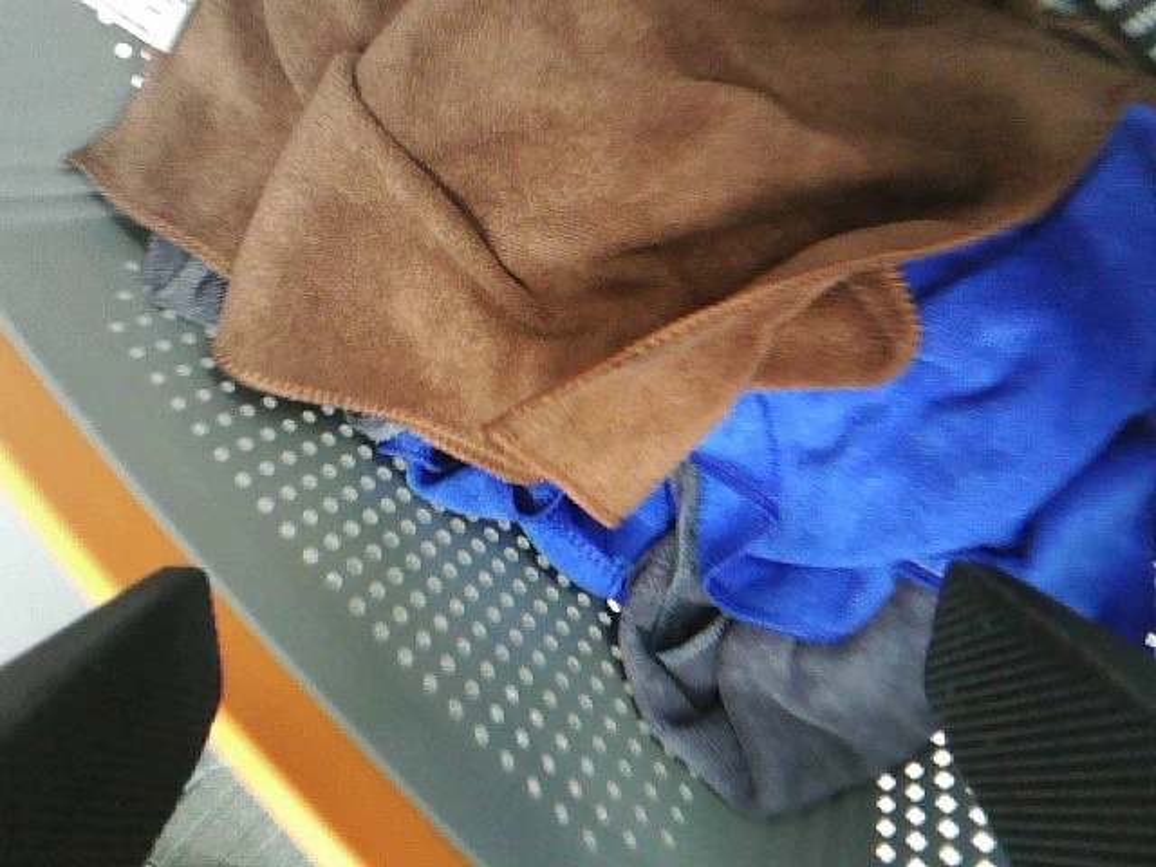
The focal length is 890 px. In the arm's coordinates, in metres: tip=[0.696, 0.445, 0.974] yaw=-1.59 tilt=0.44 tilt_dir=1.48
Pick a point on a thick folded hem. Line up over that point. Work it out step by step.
Thick folded hem: pixel (759, 326)
Spot straight below the gripper: (801, 345)
Error right in the picture: about -0.007 m
Error up in the picture: about 0.011 m
Picture right, in the arm's axes = (cos(yaw), sin(yaw)) = (cos(-1.59), sin(-1.59)) = (-0.019, -1.000)
Picture up, in the arm's axes = (-sin(yaw), cos(yaw)) = (1.000, -0.019)
Move = error right * picture right + error up * picture up = -0.007 * (-0.019, -1.000) + 0.011 * (1.000, -0.019) = (0.011, 0.007) m
New position = tip + move = (0.696, 0.445) + (0.011, 0.007) = (0.707, 0.452) m
Distance to move = sqrt(0.011^2 + 0.007^2) = 0.013 m
Lined up before the move (within 0.02 m)? 0.013 < 0.02, so yes
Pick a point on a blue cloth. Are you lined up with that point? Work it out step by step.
Blue cloth: pixel (1012, 398)
Spot straight below the gripper: (801, 345)
Error right in the picture: about 0.056 m
Error up in the picture: about -0.009 m
Picture right, in the arm's axes = (cos(yaw), sin(yaw)) = (cos(-1.59), sin(-1.59)) = (-0.019, -1.000)
Picture up, in the arm's axes = (-sin(yaw), cos(yaw)) = (1.000, -0.019)
Move = error right * picture right + error up * picture up = 0.056 * (-0.019, -1.000) + (-0.009) * (1.000, -0.019) = (-0.010, -0.056) m
New position = tip + move = (0.696, 0.445) + (-0.010, -0.056) = (0.686, 0.389) m
Distance to move = sqrt((-0.010)^2 + (-0.056)^2) = 0.057 m
Lined up (within 0.02 m)? 0.057 >= 0.02, so no
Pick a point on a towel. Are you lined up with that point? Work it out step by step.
Towel: pixel (596, 197)
Spot straight below the gripper: (801, 345)
Error right in the picture: about -0.056 m
Error up in the picture: about 0.041 m
Picture right, in the arm's axes = (cos(yaw), sin(yaw)) = (cos(-1.59), sin(-1.59)) = (-0.019, -1.000)
Picture up, in the arm's axes = (-sin(yaw), cos(yaw)) = (1.000, -0.019)
Move = error right * picture right + error up * picture up = -0.056 * (-0.019, -1.000) + 0.041 * (1.000, -0.019) = (0.042, 0.055) m
New position = tip + move = (0.696, 0.445) + (0.042, 0.055) = (0.738, 0.500) m
Distance to move = sqrt(0.042^2 + 0.055^2) = 0.069 m
Lined up (within 0.02 m)? 0.069 >= 0.02, so no
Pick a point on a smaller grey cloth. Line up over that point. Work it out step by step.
Smaller grey cloth: pixel (759, 705)
Spot straight below the gripper: (801, 345)
Error right in the picture: about 0.000 m
Error up in the picture: about -0.119 m
Picture right, in the arm's axes = (cos(yaw), sin(yaw)) = (cos(-1.59), sin(-1.59)) = (-0.019, -1.000)
Picture up, in the arm's axes = (-sin(yaw), cos(yaw)) = (1.000, -0.019)
Move = error right * picture right + error up * picture up = 0.000 * (-0.019, -1.000) + (-0.119) * (1.000, -0.019) = (-0.119, 0.002) m
New position = tip + move = (0.696, 0.445) + (-0.119, 0.002) = (0.577, 0.447) m
Distance to move = sqrt((-0.119)^2 + 0.002^2) = 0.119 m
Lined up before the move (within 0.02 m)? 0.119 >= 0.02, so no
